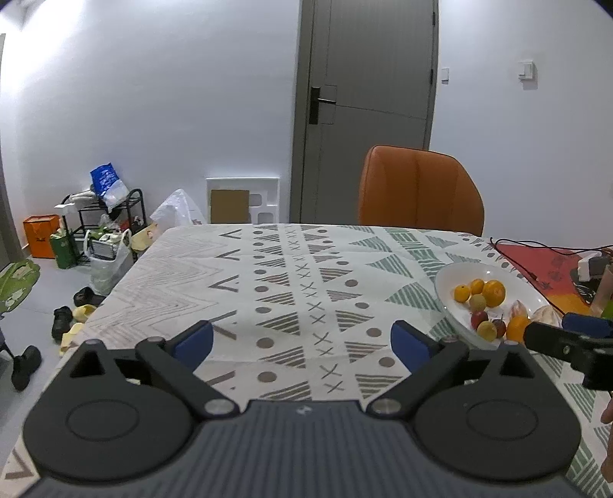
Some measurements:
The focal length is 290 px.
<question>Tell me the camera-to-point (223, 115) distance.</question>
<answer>Point (223, 115) sits about 1.513 m away.</answer>
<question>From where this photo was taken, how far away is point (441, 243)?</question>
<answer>Somewhere near 0.547 m.</answer>
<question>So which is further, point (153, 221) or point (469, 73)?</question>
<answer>Point (153, 221) sits farther back.</answer>
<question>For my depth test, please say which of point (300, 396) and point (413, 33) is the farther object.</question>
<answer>Point (413, 33) is the farther one.</answer>
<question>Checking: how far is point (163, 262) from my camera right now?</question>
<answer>Looks like 0.428 m.</answer>
